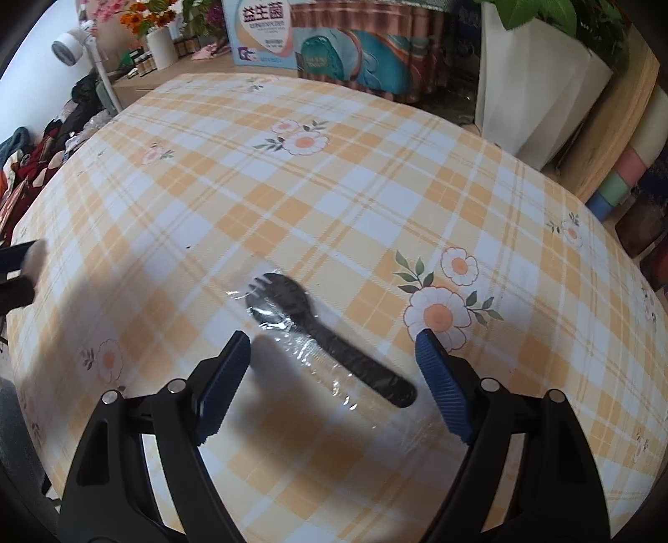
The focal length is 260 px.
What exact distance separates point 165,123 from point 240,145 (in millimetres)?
173

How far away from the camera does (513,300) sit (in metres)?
0.134

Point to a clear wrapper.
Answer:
(317, 334)

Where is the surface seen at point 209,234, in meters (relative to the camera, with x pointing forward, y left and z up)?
(0.157, 0.083, 0.022)

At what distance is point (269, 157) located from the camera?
19.4cm

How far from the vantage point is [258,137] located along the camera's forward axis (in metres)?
0.211

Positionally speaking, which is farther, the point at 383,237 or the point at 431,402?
the point at 383,237

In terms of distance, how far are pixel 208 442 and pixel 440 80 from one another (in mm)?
487

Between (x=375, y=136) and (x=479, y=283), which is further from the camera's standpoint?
(x=375, y=136)

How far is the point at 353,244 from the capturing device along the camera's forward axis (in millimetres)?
153

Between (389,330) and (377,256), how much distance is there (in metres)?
0.044

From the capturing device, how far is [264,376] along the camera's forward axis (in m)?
0.116

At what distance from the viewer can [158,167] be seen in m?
0.200

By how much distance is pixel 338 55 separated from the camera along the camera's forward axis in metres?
0.252

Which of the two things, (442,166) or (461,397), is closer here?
(461,397)

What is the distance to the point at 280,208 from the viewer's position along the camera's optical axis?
0.167 metres

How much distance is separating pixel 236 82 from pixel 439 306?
0.411 meters

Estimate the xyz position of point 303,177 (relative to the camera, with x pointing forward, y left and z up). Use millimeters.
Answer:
(181, 23, 67)
